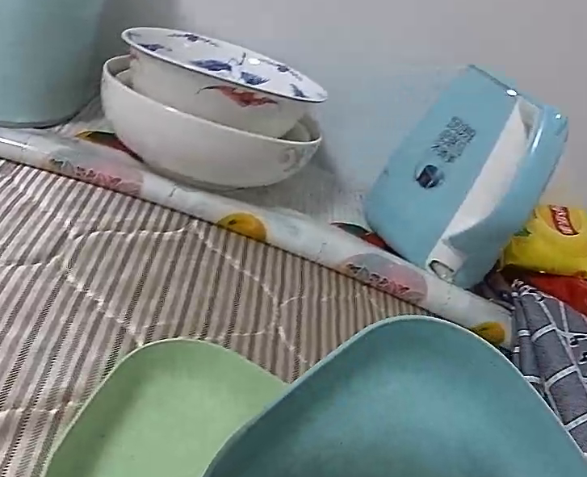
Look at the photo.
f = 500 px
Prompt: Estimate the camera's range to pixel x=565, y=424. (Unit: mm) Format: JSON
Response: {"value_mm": 347}

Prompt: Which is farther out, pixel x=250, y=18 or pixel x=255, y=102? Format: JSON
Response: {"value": "pixel x=250, y=18"}

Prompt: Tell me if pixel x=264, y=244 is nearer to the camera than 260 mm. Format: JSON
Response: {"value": false}

